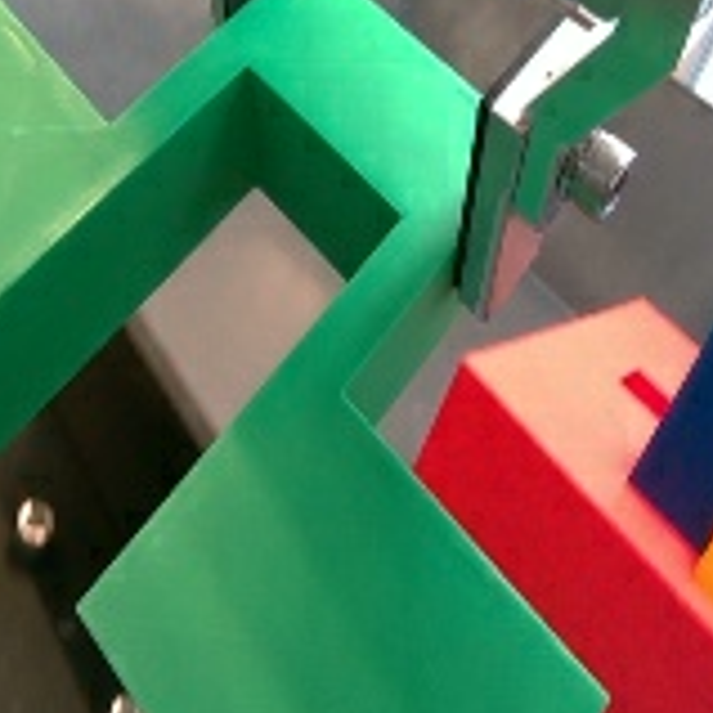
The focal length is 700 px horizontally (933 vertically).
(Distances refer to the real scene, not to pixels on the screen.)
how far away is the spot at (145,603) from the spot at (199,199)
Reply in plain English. Straight-line distance, the spot at (199,199) to the spot at (145,603): 7.0 cm.
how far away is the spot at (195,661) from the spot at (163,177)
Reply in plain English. Straight-line distance, the spot at (163,177) to the spot at (195,661): 7.2 cm.
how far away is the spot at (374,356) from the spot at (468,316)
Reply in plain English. Straight-line distance, the spot at (468,316) to the spot at (374,356): 33.5 cm.
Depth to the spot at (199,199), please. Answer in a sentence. Seen from the camera, the spot at (199,199) lies at a depth of 15.0 cm.
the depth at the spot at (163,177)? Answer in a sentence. From the lens, the spot at (163,177) is about 13.8 cm away.
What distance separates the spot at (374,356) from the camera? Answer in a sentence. Along the camera's viewing axis, the spot at (374,356) is 12.1 cm out.
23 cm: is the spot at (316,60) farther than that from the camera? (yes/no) no
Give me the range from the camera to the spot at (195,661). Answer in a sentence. The distance between the lens and the spot at (195,661) is 10.1 cm.
